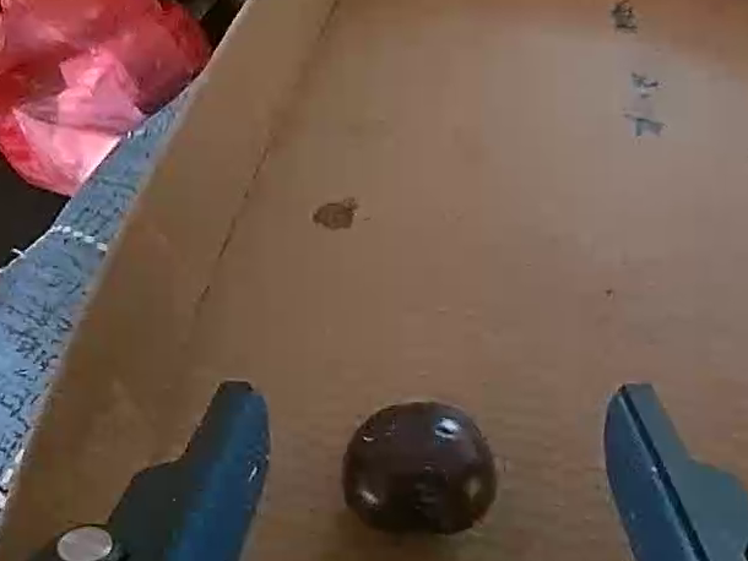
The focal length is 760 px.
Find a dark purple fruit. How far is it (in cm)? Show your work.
Pixel: (415, 459)
Edge pixels: (343, 467), (494, 467)
Span in the image = 494 - 343 = 151 px
Physical span ≈ 2.8 cm
Depth = focal length × physical span / span in the image = 760 × 2.8 / 151 = 14.1 cm
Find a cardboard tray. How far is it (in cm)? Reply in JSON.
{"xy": [543, 129], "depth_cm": 21.4}
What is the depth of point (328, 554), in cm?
13.9
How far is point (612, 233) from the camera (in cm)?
19.2
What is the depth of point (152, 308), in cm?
15.1
